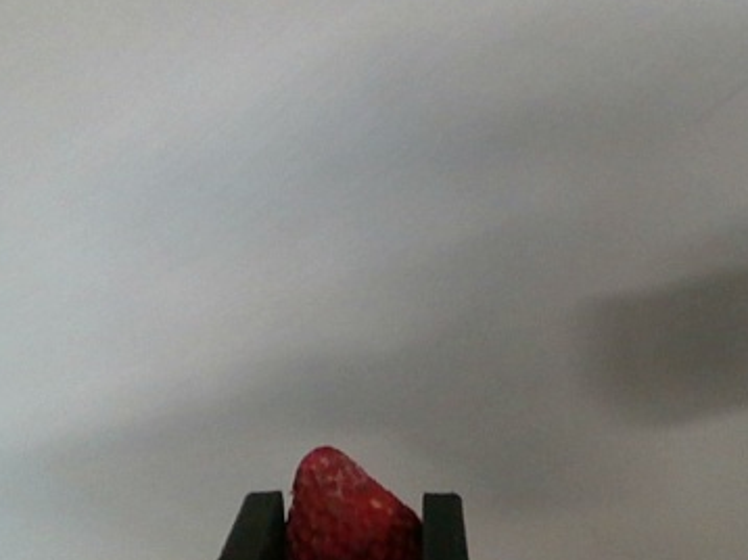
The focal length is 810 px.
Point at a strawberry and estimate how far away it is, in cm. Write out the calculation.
Position in the image: (352, 533)
Opposite edges: (289, 552), (418, 552)
Span in the image = 418 − 289 = 129 px
Real span ≈ 2.3 cm
Depth = focal length × real span / span in the image = 810 × 2.3 / 129 = 14.4 cm
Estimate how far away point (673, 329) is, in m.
0.20
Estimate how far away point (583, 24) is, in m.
0.19
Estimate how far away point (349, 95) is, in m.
0.22
